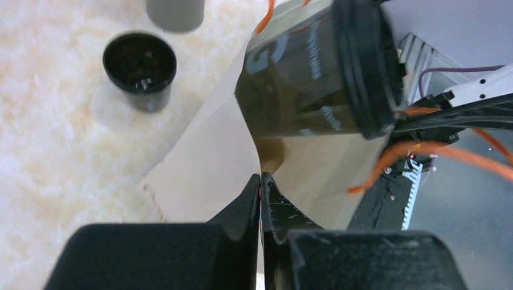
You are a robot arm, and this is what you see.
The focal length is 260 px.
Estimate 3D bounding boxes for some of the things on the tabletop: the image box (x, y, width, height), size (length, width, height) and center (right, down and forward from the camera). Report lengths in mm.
1. black cup: [103, 33, 74, 79]; [92, 87, 99]; [-165, -96, 394] mm

